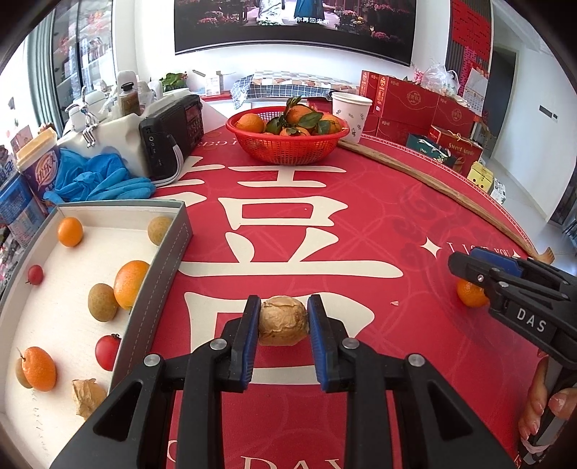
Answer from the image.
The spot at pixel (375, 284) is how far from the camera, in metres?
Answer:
0.159
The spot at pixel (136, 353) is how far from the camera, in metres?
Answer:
0.100
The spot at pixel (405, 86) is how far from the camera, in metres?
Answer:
0.912
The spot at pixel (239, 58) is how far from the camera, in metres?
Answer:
1.232
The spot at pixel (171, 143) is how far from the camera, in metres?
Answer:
0.210
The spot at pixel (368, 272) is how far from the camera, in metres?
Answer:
0.167
